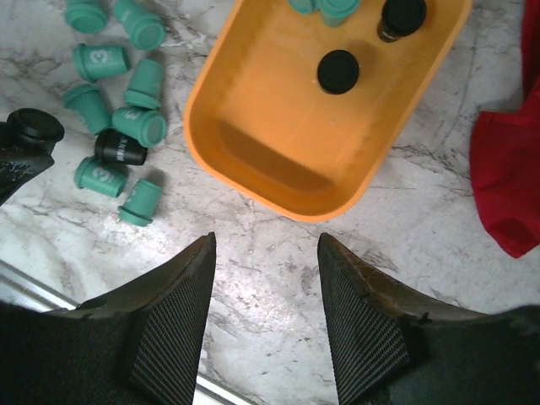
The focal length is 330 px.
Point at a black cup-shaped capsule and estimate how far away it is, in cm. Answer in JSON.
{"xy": [115, 148], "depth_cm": 31.7}
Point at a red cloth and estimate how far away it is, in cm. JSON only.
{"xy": [504, 143], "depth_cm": 30.2}
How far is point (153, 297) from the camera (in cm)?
7.9
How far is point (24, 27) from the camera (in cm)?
33.7
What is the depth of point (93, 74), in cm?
31.4
